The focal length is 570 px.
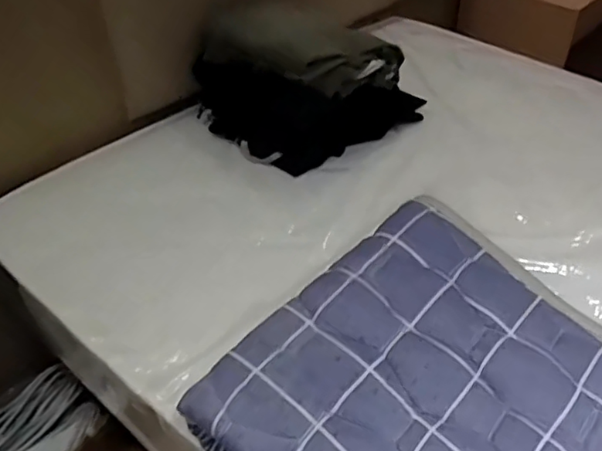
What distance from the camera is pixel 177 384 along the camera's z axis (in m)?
0.740

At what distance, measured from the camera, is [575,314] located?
2.217ft

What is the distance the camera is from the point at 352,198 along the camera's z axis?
3.194 ft

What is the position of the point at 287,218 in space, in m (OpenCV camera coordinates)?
(-0.020, -0.011, 0.926)

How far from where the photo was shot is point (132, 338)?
772 millimetres

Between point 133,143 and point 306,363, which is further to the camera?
point 133,143

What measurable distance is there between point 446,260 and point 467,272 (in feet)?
0.100

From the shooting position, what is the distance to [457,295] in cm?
68.9

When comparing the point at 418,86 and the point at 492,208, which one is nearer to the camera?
the point at 492,208

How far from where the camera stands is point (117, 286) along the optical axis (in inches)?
31.92

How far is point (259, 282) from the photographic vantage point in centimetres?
81.5

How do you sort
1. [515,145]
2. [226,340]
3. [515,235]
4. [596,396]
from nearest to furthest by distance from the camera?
1. [596,396]
2. [226,340]
3. [515,235]
4. [515,145]

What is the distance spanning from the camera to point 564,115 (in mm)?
1097

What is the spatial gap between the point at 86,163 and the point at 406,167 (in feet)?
1.903

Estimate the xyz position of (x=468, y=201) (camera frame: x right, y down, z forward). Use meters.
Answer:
(0.285, -0.041, 0.952)

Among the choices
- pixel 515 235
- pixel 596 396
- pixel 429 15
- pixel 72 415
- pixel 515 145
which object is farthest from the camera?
pixel 429 15

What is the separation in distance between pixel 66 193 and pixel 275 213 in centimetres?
37.4

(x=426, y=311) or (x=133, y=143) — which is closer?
(x=426, y=311)

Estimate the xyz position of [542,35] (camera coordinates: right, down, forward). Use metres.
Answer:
(0.701, -0.551, 1.599)

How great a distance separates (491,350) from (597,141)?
0.588m

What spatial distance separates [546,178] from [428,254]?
386 millimetres

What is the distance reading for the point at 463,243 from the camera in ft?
2.431

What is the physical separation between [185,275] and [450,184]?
47.7cm
